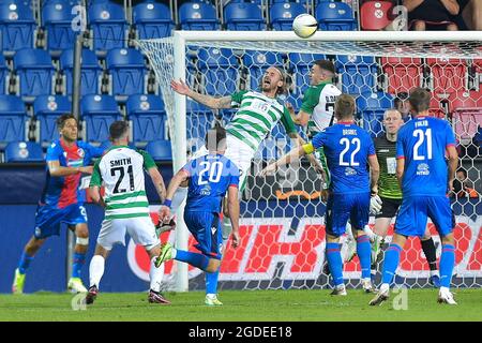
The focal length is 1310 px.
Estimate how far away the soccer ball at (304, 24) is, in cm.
1365.6
